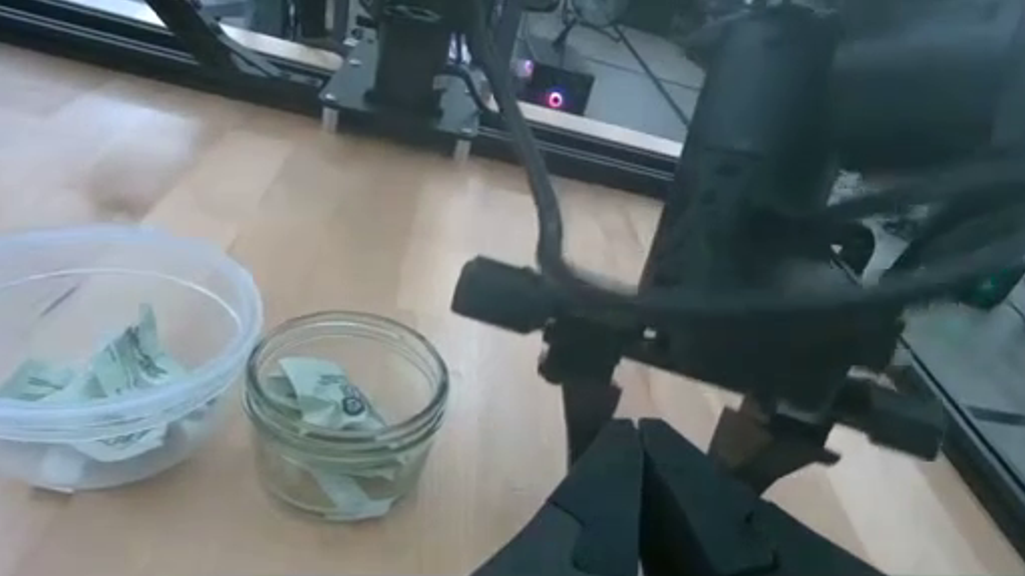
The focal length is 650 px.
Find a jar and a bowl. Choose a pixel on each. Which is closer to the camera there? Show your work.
Jar: at (339, 470), depth ≈ 22.4 cm
Bowl: at (99, 318), depth ≈ 25.6 cm
Comparison: 22.4 < 25.6
Closer: jar
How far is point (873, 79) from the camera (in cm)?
19.2
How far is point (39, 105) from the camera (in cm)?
41.9
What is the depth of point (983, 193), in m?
0.175
